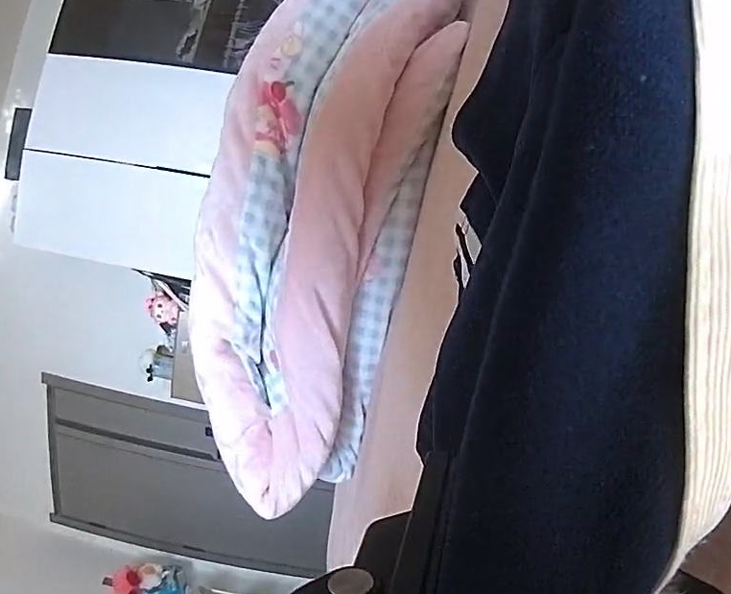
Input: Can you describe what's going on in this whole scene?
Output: The photo shows a room turned on its side, with dark navy fabric close to the camera and a folded pink and blue checked blanket beyond it. In the background there are white cabinet doors, a grey door and a few colourful small items against pale walls.
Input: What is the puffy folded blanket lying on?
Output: A flat pale pink surface, like a bed
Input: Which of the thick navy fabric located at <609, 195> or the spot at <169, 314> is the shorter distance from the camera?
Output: the thick navy fabric located at <609, 195>
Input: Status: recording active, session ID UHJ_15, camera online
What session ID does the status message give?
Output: The session ID is UHJ_15.
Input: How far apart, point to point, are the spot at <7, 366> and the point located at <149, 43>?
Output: ~1.70 meters
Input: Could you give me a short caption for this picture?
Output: A sideways view of a bedroom with soft folded bedding and dark navy fabric up close.
